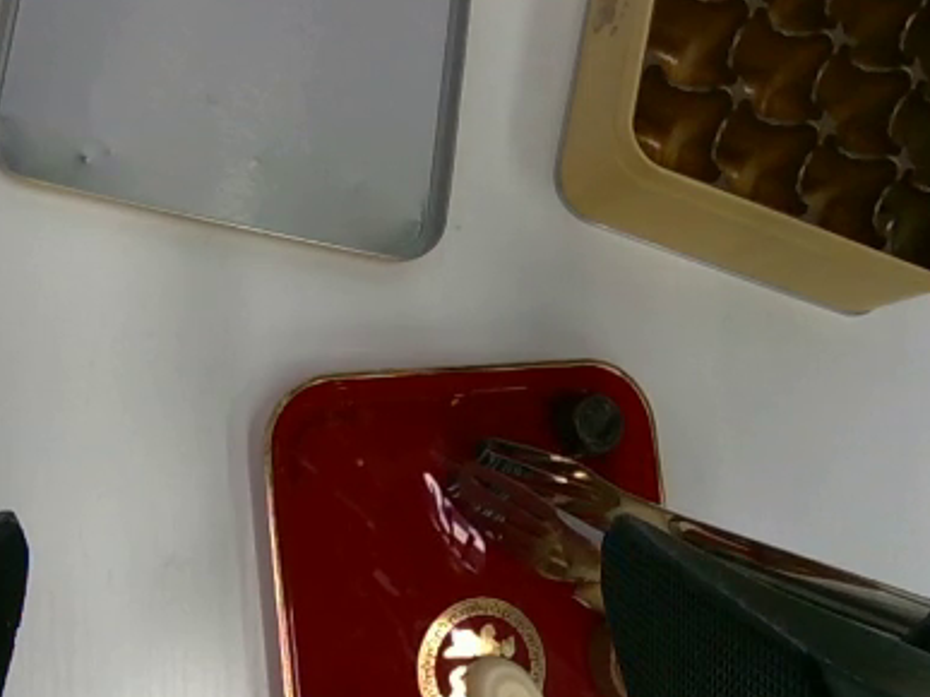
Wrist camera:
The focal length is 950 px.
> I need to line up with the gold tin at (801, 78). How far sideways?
206 mm right
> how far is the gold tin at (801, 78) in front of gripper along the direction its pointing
roughly 289 mm
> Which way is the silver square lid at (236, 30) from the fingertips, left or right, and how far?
34 mm left
